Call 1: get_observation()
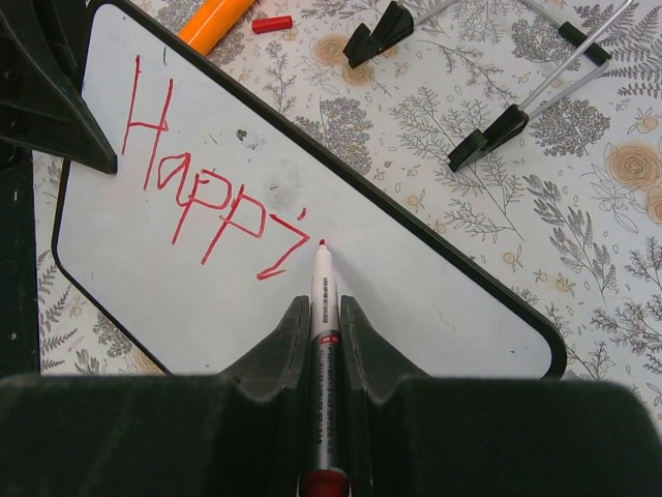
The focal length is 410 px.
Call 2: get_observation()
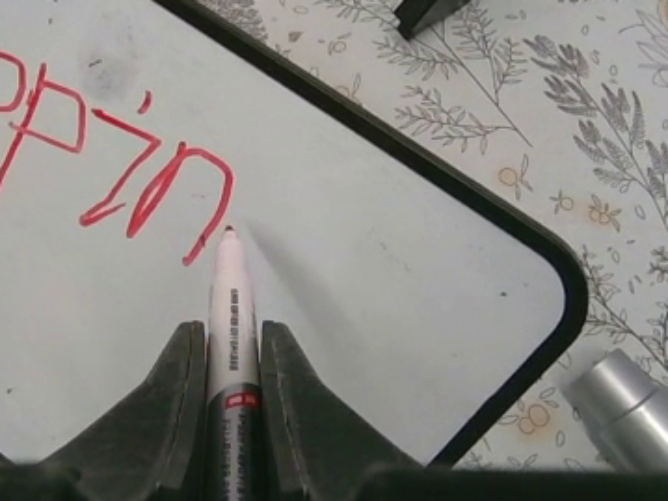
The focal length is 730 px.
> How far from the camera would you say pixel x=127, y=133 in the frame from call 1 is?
23.7 cm
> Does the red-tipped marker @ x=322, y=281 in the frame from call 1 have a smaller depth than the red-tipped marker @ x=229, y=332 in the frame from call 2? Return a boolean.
false
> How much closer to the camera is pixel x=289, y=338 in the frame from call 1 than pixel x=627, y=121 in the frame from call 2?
25.0 cm
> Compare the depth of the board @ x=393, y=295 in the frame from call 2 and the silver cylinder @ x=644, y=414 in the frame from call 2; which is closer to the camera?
the board
